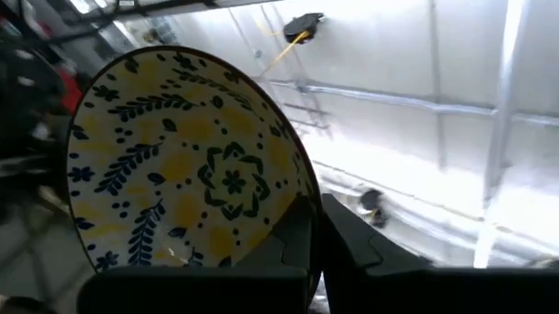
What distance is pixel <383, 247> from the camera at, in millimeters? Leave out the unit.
66
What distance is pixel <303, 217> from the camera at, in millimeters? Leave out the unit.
84
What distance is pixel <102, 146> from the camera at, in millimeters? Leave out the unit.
135
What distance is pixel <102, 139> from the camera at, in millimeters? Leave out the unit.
134
